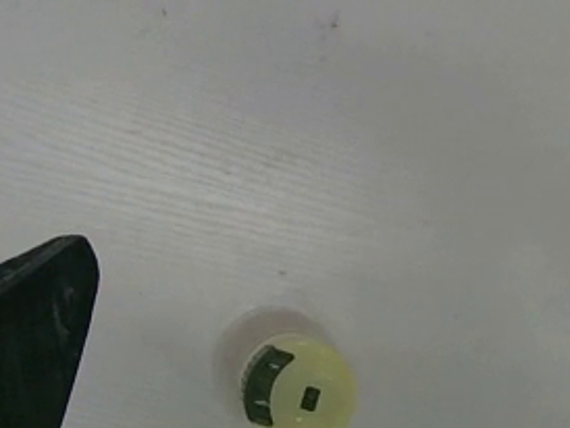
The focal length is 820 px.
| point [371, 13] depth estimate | 18.3 inches |
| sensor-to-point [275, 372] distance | 13.4 inches |
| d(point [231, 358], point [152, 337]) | 1.7 inches |
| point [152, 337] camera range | 17.3 inches |
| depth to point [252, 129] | 17.8 inches |
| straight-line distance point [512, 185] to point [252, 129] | 6.1 inches |
